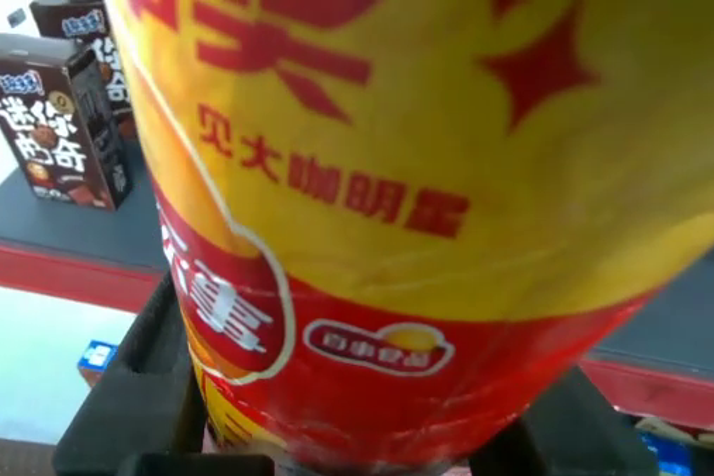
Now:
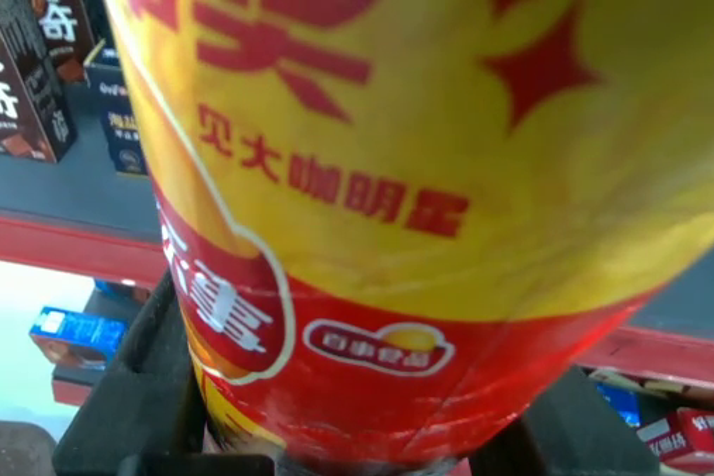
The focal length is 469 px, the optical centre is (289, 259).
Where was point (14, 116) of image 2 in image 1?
[81, 170]
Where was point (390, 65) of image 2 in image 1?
on the gripper
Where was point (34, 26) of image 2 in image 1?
[103, 94]
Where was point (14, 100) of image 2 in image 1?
[83, 157]
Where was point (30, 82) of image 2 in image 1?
[97, 141]
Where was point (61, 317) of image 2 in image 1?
[107, 351]
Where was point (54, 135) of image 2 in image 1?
[114, 186]
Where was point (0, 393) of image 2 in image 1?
[43, 423]
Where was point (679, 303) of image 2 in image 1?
out of view
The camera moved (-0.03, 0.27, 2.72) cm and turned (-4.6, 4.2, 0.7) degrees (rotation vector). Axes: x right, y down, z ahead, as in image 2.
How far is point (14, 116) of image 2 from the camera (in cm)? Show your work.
Match in image 1: (81, 170)
Lens distortion: small
Corrected for the turn = (81, 170) rotated by (4.6, -4.2, -0.7) degrees = (33, 129)
Shift in x = 33 − 14 = 19 px
Pixels from centre = 33 − 289 = -256 px
Depth = (focal length × move right − pixels from centre × move ahead) ÷ shift = (469 × (-0.03) − (-256) × 2.72) ÷ 19 = (-14.07 − (-696.32)) ÷ 19 = 682.25 ÷ 19 = 35.9 cm
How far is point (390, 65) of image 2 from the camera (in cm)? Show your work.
Match in image 1: it moves with the camera, so can't triangulate
Estimated depth ≈ 3.3 cm
